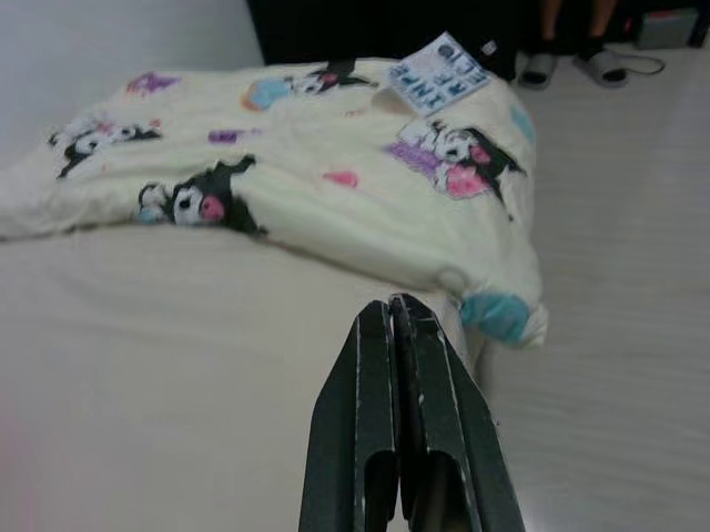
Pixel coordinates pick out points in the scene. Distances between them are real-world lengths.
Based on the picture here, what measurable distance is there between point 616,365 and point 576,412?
15.1 centimetres

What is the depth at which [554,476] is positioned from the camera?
0.858 meters

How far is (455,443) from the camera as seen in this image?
67 millimetres

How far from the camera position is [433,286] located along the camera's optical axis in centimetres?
55.7

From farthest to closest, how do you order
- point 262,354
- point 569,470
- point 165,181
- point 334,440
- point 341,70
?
point 341,70
point 569,470
point 165,181
point 262,354
point 334,440

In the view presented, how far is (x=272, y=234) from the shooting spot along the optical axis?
644 mm

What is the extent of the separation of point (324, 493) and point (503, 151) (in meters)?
0.809

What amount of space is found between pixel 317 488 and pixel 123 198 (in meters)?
0.811

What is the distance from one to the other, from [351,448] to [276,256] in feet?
1.985

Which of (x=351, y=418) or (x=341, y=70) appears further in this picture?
(x=341, y=70)

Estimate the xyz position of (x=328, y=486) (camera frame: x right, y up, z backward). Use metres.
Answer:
(-0.004, -0.031, -0.064)

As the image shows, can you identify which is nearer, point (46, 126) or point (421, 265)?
point (421, 265)

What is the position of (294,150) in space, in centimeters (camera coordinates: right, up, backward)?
(-11.1, 20.7, -80.4)

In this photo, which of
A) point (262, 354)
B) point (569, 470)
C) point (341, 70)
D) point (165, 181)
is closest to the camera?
point (262, 354)

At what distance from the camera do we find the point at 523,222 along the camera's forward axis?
724mm

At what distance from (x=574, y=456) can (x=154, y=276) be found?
825mm

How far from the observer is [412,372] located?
0.260ft

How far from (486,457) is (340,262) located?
21.04 inches

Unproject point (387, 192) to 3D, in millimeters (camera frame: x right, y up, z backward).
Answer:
(45, 110, -672)

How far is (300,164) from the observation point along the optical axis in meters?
0.760

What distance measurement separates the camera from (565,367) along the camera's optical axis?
98.6 cm

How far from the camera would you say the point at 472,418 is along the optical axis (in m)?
0.073

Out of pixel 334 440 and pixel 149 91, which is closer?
pixel 334 440
